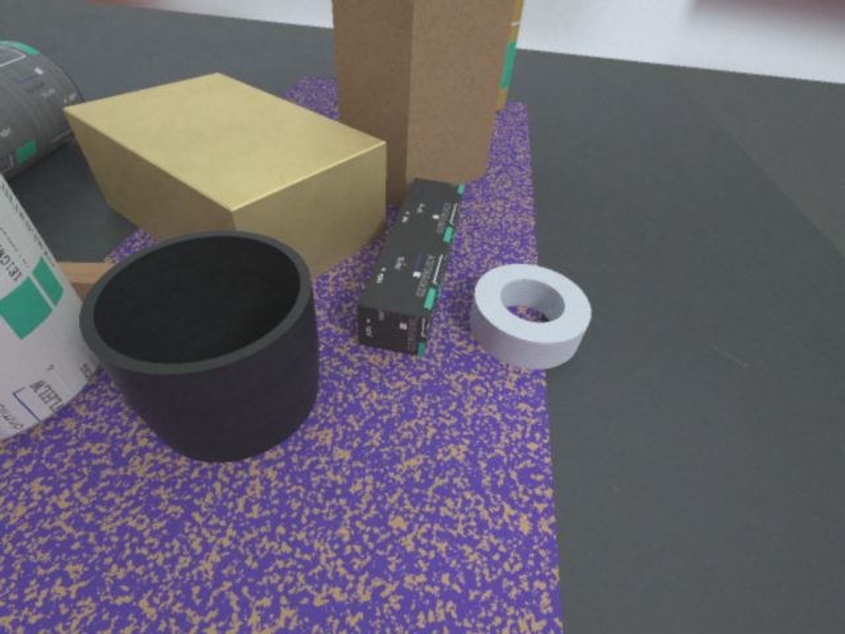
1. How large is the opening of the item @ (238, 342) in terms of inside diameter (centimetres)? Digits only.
6.5
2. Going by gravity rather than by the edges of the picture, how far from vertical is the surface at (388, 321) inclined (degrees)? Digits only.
0
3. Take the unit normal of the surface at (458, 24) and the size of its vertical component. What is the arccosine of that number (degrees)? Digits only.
90
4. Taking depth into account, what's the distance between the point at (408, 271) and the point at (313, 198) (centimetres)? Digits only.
5.9
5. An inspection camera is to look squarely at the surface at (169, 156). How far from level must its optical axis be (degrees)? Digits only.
90
